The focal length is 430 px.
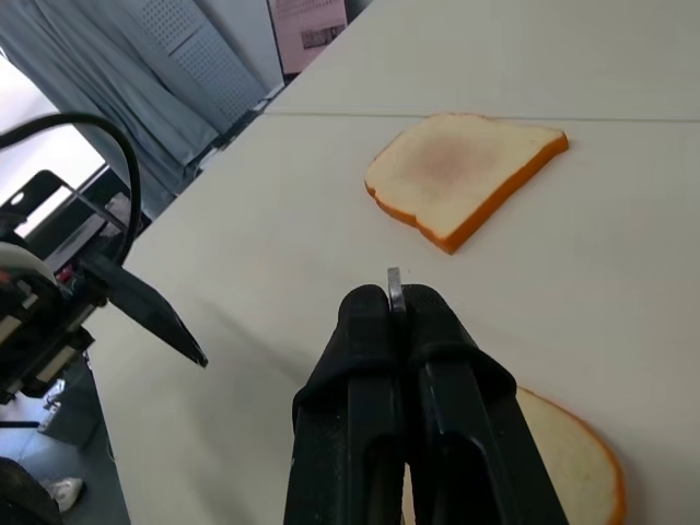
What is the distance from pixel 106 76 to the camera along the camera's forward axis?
1.30 meters

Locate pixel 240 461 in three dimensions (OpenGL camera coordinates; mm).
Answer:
(-65, -125, -268)

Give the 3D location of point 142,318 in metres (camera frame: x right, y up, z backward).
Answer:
(-0.089, -0.025, -0.190)

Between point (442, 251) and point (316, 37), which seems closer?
point (442, 251)

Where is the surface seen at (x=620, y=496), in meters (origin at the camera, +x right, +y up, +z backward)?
(0.097, -0.083, -0.151)

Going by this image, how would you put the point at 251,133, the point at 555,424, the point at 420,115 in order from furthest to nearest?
1. the point at 251,133
2. the point at 420,115
3. the point at 555,424

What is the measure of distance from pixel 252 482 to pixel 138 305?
0.434 feet

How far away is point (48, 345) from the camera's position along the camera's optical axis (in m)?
0.21

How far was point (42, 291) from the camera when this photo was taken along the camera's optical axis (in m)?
0.20

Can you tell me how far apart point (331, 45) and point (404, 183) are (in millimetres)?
523

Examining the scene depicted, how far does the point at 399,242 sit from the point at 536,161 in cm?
10.9

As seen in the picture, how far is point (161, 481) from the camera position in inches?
11.57

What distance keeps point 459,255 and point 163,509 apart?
25.4 cm

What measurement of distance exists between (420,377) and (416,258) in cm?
24.3

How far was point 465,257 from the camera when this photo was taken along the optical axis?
0.918 ft

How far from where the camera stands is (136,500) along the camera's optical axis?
29.5cm

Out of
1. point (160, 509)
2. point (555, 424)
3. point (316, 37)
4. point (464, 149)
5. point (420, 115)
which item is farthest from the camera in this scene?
point (316, 37)

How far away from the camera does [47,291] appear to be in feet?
0.65

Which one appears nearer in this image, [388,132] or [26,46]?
[388,132]

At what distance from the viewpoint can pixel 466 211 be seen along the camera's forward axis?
11.39 inches

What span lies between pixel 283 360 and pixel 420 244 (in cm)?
12.8

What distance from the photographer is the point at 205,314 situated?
1.319ft
